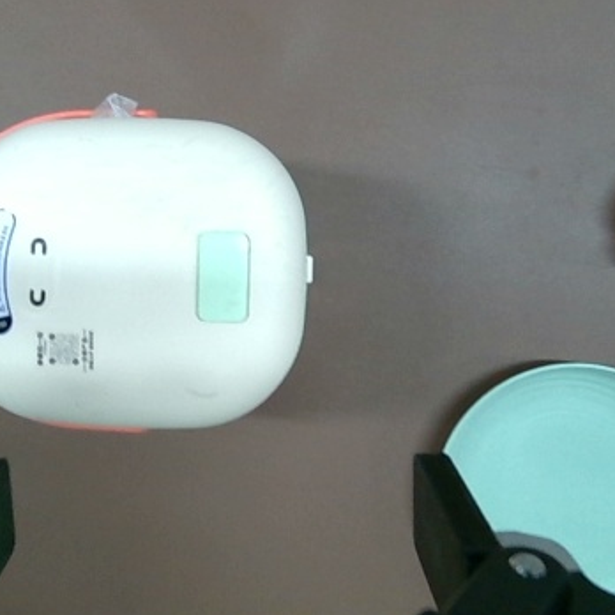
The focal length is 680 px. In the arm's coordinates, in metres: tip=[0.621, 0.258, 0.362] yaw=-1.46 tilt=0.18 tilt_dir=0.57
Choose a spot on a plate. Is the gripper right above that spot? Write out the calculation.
Plate: at (591, 470)
Going straight down, the gripper lands at: (276, 335)
Offset right in the image: about 0.214 m
Offset up in the image: about -0.124 m
Image right, in the arm's axes = (cos(yaw), sin(yaw)) = (cos(-1.46), sin(-1.46)) = (0.111, -0.994)
Image up, in the arm's axes = (-sin(yaw), cos(yaw)) = (0.994, 0.111)
Move = offset right * image right + offset up * image up = 0.214 * (0.111, -0.994) + (-0.124) * (0.994, 0.111) = (-0.100, -0.226) m
Goal = tip + move = (0.621, 0.258) + (-0.100, -0.226) = (0.521, 0.032) m
Length of the move = sqrt((-0.100)^2 + (-0.226)^2) = 0.247 m
Lined up (within 0.02 m)? 0.247 >= 0.02, so no
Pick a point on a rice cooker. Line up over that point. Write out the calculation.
Rice cooker: at (131, 271)
Going straight down, the gripper lands at: (276, 335)
Offset right in the image: about -0.071 m
Offset up in the image: about 0.035 m
Image right, in the arm's axes = (cos(yaw), sin(yaw)) = (cos(-1.46), sin(-1.46)) = (0.111, -0.994)
Image up, in the arm's axes = (-sin(yaw), cos(yaw)) = (0.994, 0.111)
Move = offset right * image right + offset up * image up = -0.071 * (0.111, -0.994) + 0.035 * (0.994, 0.111) = (0.027, 0.074) m
Goal = tip + move = (0.621, 0.258) + (0.027, 0.074) = (0.648, 0.332) m
Length of the move = sqrt(0.027^2 + 0.074^2) = 0.079 m
Already lined up (within 0.02 m)? 0.079 >= 0.02, so no
